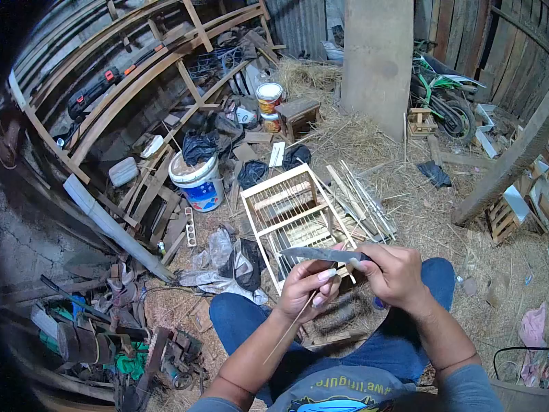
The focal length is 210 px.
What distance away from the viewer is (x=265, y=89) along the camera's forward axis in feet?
4.48

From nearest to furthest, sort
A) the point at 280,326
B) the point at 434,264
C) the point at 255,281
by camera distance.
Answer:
the point at 280,326 → the point at 434,264 → the point at 255,281

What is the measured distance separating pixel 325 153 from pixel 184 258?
113.1 cm

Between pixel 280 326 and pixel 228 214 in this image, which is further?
pixel 228 214

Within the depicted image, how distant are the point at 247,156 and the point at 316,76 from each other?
3.293 feet

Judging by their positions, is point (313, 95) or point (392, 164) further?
point (313, 95)

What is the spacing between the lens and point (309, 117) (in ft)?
4.79

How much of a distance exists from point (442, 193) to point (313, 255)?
119.1 centimetres

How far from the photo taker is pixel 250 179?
1.34 metres

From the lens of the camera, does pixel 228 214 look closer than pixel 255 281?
No

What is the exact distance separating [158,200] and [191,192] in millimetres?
348

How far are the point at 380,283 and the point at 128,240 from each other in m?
1.18

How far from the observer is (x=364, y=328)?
2.569 feet

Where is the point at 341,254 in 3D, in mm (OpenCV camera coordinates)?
(93, 68, 280)

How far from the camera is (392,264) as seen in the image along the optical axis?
24.7cm

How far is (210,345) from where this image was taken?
0.88 m

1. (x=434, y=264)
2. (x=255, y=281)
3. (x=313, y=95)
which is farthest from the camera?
(x=313, y=95)

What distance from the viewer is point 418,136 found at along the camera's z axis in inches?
49.46

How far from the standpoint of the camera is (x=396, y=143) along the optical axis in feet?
4.20

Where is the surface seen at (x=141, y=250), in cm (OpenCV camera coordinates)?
(-72.3, 22.6, 95.2)

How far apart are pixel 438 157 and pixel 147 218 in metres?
2.08

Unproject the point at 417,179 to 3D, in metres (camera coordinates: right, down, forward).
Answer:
(0.884, -0.171, 1.093)

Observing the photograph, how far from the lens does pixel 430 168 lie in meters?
1.09
